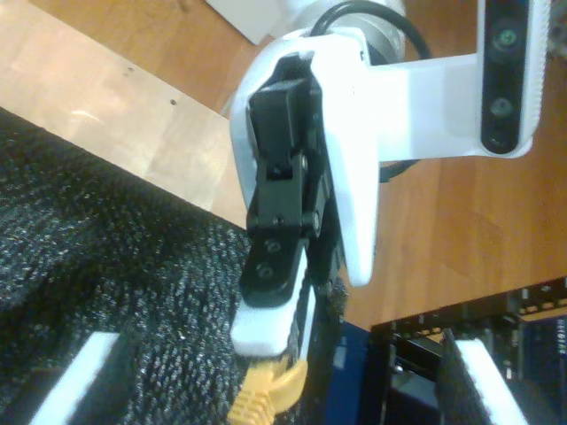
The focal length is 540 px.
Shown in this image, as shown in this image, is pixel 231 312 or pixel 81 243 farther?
pixel 231 312

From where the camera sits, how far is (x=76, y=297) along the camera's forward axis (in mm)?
458

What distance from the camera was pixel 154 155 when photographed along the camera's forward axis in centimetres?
64.4

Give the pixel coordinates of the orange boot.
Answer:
[266,393]

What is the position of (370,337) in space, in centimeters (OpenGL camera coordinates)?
(10.3, -16.3, -69.4)

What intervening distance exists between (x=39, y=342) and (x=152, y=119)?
313 millimetres

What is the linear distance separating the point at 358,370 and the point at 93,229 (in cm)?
36.6

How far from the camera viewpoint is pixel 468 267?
204.2 centimetres

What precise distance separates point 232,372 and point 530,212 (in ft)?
7.146

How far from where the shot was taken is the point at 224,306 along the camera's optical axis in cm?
53.0

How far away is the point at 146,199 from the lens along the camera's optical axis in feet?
1.693

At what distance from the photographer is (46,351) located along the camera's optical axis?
43.5cm

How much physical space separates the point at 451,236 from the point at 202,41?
1.141 metres

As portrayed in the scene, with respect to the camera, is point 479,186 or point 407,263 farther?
point 479,186

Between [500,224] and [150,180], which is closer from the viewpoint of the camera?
[150,180]

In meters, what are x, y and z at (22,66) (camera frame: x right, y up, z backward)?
(-0.290, 0.156, -0.590)

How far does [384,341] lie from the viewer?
2.210ft

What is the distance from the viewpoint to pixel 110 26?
1512 millimetres
